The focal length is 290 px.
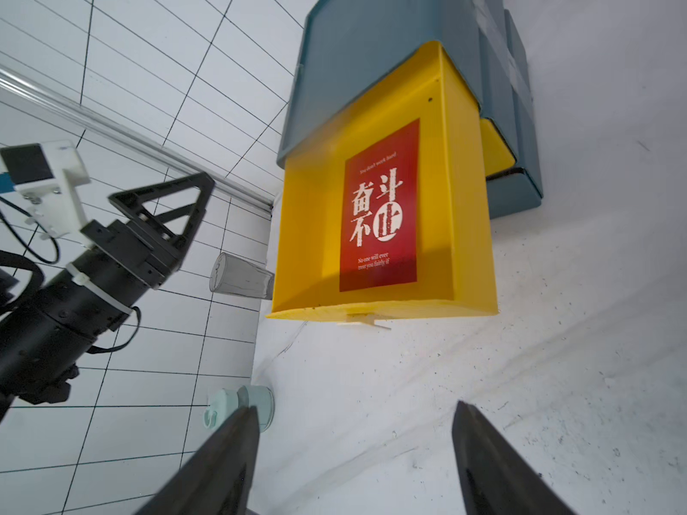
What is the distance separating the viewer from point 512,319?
297 millimetres

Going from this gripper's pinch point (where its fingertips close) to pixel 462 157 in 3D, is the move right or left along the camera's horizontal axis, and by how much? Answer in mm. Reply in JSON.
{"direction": "right", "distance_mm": 67}

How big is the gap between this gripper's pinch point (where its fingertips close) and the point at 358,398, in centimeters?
35.7

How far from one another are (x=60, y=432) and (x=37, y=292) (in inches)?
17.81

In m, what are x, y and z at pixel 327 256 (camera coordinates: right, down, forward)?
(-0.017, -0.001, 0.319)

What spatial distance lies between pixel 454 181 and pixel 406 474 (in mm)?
328

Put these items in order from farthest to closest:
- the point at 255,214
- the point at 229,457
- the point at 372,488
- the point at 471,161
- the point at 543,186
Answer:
the point at 255,214 > the point at 372,488 > the point at 543,186 > the point at 471,161 > the point at 229,457

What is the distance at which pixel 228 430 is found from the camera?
81 millimetres

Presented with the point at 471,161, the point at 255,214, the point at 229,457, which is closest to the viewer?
the point at 229,457

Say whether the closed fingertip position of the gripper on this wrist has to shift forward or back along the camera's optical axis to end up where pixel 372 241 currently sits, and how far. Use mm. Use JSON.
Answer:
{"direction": "forward", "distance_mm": 173}

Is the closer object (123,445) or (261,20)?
(261,20)

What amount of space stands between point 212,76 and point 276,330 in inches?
20.13

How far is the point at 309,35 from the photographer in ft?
1.13

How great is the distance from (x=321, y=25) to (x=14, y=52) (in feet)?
2.11

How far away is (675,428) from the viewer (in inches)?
7.73

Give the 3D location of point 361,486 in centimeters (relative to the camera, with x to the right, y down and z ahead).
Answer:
(2.4, 27.9, 37.5)

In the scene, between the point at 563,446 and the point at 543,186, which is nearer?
the point at 563,446

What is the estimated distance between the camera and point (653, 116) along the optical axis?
257mm

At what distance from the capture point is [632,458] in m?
0.21

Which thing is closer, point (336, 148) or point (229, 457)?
point (229, 457)

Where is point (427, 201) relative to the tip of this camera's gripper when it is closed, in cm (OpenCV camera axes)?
(6.4, -9.3, 13.6)

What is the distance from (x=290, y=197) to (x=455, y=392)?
0.896ft

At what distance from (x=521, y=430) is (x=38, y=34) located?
0.92 metres

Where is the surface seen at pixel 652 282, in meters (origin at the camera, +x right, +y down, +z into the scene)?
(0.254, 0.019, 0.226)

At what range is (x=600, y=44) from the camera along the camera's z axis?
30.9 centimetres

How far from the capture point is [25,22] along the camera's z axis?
511 millimetres

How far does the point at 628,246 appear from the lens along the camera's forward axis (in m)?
0.24
